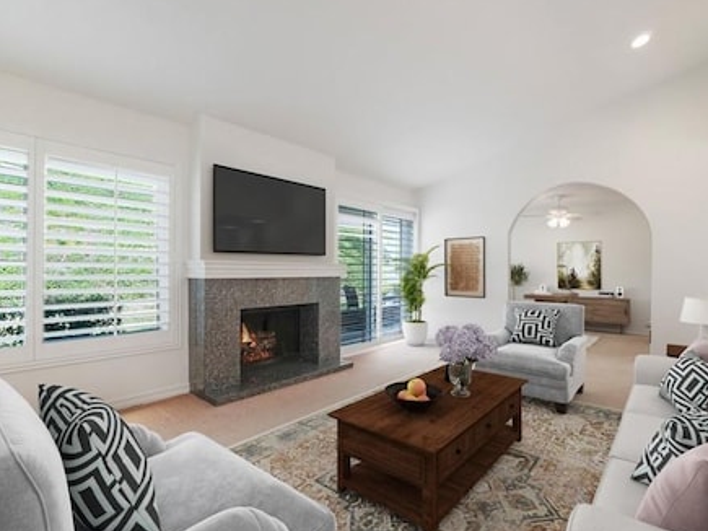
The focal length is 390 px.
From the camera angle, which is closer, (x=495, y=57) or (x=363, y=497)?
(x=363, y=497)

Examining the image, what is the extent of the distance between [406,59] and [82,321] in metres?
3.39

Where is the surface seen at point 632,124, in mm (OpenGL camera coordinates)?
(3288, 1641, -4349)

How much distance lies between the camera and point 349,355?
17.4ft

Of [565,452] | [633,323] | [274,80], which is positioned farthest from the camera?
[633,323]

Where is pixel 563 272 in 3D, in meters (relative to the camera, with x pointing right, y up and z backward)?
(4.47, -0.17, -7.76)

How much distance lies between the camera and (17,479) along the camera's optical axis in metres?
0.74

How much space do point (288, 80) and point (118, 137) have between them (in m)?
1.49

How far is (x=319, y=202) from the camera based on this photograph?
4.66 metres

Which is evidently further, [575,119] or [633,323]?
[633,323]

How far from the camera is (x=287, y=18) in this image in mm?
2815

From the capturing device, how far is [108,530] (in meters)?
1.05

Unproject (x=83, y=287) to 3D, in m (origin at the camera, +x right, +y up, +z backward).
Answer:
(-2.10, -0.19, -3.25)

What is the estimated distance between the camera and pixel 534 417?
293cm

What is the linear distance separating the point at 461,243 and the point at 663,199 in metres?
2.58

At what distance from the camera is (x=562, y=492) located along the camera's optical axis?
75.6 inches

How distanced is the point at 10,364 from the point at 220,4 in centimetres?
285

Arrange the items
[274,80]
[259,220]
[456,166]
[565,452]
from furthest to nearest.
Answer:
[456,166]
[259,220]
[274,80]
[565,452]

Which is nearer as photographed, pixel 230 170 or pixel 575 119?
pixel 230 170

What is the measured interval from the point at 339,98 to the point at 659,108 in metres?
3.60

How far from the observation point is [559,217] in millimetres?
6568

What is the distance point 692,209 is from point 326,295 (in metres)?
4.23

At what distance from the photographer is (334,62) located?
331 cm
